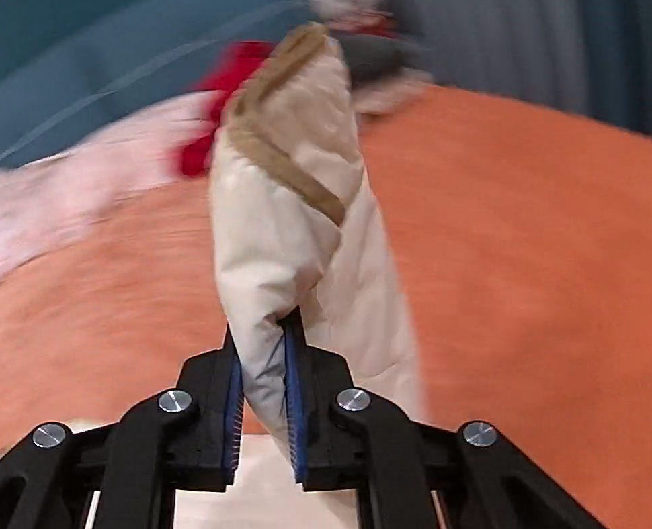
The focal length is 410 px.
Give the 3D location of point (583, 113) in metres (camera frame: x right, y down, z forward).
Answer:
(0.853, -0.444, 1.080)

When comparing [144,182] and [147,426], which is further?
[144,182]

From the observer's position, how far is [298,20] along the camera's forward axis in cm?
151.3

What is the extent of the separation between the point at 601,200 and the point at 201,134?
106.0 cm

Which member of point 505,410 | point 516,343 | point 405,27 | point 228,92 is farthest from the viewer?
point 405,27

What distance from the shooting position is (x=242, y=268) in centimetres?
11.2

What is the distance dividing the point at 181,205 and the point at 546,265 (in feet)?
2.752

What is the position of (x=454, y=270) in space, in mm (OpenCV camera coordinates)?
(157, 10, 489)

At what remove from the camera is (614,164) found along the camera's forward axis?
19.64 inches

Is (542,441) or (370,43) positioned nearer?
(542,441)

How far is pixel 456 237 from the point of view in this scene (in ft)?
1.750

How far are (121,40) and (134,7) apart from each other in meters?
0.156

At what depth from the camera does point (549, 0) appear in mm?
913

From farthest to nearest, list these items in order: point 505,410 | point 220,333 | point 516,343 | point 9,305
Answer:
point 9,305 > point 220,333 > point 516,343 > point 505,410

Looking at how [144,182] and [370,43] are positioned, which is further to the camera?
[144,182]

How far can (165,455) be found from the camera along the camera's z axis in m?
0.070

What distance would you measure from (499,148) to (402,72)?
421 millimetres

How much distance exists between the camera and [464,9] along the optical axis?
126.9 centimetres

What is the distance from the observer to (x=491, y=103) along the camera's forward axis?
0.813 metres

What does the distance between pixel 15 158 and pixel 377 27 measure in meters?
1.704

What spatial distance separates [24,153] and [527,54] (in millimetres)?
1953

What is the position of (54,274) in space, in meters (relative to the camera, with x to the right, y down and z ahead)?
(-0.711, 0.046, 0.925)

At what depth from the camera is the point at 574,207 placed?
47.6 cm
